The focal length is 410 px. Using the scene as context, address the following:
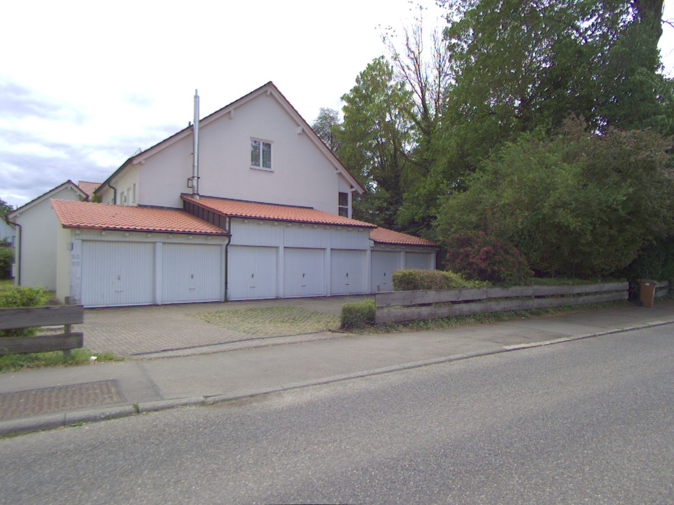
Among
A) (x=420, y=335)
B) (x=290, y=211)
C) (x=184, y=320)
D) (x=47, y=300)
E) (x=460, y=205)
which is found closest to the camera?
(x=47, y=300)

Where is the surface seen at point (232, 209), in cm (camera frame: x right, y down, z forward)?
(-399, -158, 1557)

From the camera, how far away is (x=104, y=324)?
937 cm

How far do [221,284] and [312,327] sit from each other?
774cm

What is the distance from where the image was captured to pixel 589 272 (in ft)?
51.1

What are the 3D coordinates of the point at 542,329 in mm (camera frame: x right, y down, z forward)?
(4424, 1605, 9214)

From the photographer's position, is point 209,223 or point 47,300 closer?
point 47,300

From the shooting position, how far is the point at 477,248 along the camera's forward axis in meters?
11.2

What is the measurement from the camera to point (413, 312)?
950cm

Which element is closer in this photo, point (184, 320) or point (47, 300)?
point (47, 300)

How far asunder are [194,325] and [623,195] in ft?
42.8

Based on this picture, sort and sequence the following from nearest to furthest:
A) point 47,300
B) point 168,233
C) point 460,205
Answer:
point 47,300 → point 460,205 → point 168,233

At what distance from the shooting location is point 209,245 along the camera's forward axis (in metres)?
15.6

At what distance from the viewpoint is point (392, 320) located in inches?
362

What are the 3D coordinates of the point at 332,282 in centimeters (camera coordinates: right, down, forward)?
(-21, 134, 1935)

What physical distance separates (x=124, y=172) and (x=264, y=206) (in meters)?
7.77

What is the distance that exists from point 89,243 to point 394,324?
404 inches

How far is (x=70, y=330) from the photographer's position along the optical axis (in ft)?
27.7

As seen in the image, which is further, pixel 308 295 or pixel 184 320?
pixel 308 295

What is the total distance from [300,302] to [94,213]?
7.62 metres

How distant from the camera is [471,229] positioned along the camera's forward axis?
11.8 metres

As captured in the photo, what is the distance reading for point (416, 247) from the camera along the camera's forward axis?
22.8 m

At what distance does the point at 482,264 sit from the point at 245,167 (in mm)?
14185
